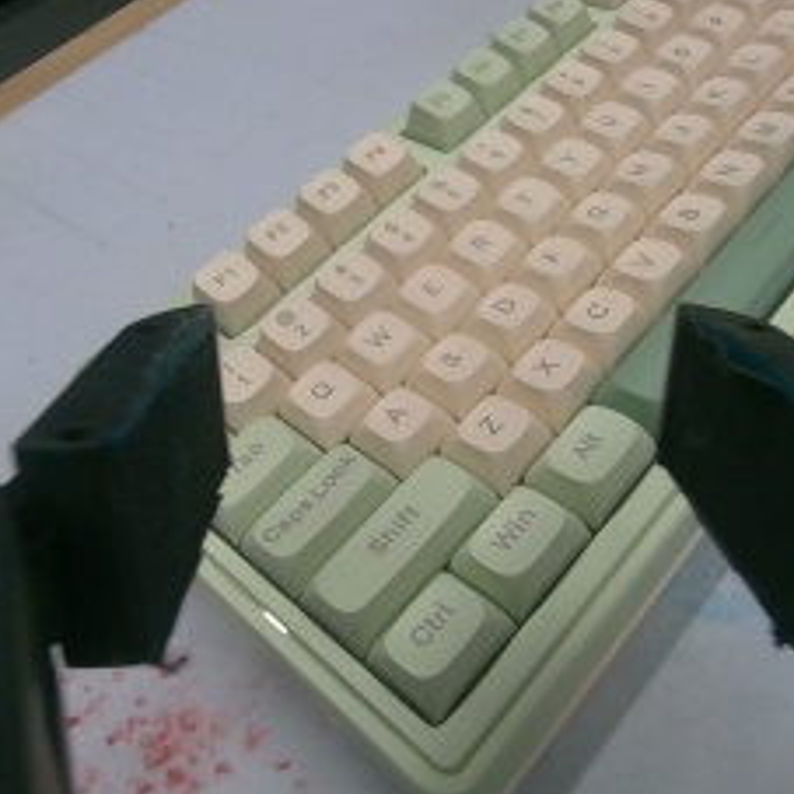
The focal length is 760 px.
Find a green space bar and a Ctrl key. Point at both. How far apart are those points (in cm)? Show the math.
Green space bar: at (746, 278), depth: about 16.8 cm
Ctrl key: at (438, 645), depth: about 13.2 cm
Gap across the image: about 9.9 cm
Depth gap = 16.8 - 13.2 = 3.6 cm
Total distance = sqrt(gap across the image^2 + depth gap^2) = sqrt(9.9^2 + 3.6^2) = 10.5 cm
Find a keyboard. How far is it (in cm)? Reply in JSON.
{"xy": [680, 145], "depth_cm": 19.8}
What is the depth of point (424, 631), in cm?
13.4
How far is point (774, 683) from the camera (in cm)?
14.2
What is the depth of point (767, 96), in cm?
21.1
